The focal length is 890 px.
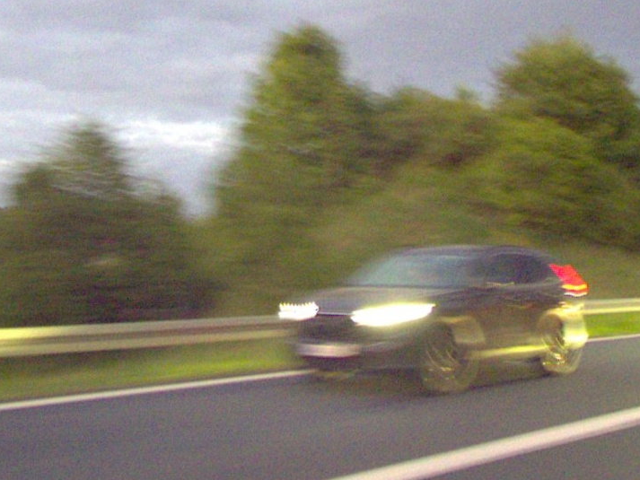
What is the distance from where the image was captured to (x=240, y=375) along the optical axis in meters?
11.1

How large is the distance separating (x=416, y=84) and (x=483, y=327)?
3312 cm

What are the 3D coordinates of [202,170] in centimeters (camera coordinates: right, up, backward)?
(-369, 207, -2769)

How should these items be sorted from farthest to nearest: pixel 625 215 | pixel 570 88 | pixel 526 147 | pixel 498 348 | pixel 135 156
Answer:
pixel 570 88 → pixel 625 215 → pixel 526 147 → pixel 135 156 → pixel 498 348

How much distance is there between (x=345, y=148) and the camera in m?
37.4

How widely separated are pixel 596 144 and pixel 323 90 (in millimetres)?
11574

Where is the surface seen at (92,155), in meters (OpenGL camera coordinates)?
(-8.23, 2.93, -31.38)

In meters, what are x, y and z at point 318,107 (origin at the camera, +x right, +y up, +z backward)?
(-0.18, 5.46, -38.58)

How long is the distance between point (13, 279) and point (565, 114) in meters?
26.0

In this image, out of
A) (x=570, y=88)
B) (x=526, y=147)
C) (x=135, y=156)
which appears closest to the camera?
(x=135, y=156)

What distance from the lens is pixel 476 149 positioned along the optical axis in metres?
37.4

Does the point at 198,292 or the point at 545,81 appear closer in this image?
the point at 198,292

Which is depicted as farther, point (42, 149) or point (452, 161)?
point (452, 161)

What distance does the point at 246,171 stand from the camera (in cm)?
2671

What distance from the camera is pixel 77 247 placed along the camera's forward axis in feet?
93.0

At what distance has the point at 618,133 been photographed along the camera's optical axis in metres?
41.1

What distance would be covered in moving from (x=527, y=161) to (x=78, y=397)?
102 feet

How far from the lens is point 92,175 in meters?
30.7

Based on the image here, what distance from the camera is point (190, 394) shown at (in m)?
9.47

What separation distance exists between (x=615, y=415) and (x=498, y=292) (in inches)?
92.1

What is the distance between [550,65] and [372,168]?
29.2 feet

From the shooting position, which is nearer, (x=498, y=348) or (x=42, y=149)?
(x=498, y=348)

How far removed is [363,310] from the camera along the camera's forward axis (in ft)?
32.5
